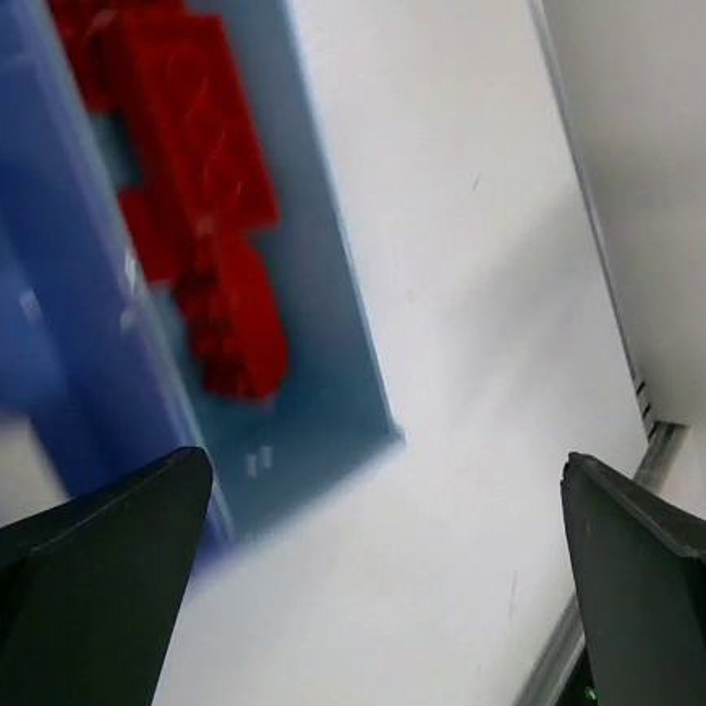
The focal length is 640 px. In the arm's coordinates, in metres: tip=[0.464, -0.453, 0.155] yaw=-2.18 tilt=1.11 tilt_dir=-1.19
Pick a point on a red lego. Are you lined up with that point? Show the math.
Red lego: pixel (170, 72)
Spot straight below the gripper: (142, 431)
Offset right in the picture ~ -0.015 m, ignoring height (the point only appears right of the landing spot because of the viewpoint)
Offset up in the picture ~ 0.108 m
Picture right, in the arm's axes = (cos(yaw), sin(yaw)) = (cos(-2.18), sin(-2.18)) = (-0.572, -0.820)
Picture up, in the arm's axes = (-sin(yaw), cos(yaw)) = (0.820, -0.572)
Move = offset right * picture right + offset up * picture up = -0.015 * (-0.572, -0.820) + 0.108 * (0.820, -0.572) = (0.097, -0.049) m
Goal = tip + move = (0.464, -0.453) + (0.097, -0.049) = (0.561, -0.502) m
Length of the move = sqrt(0.097**2 + (-0.049)**2) = 0.109 m
Lined up (within 0.02 m)? 0.109 >= 0.02, so no
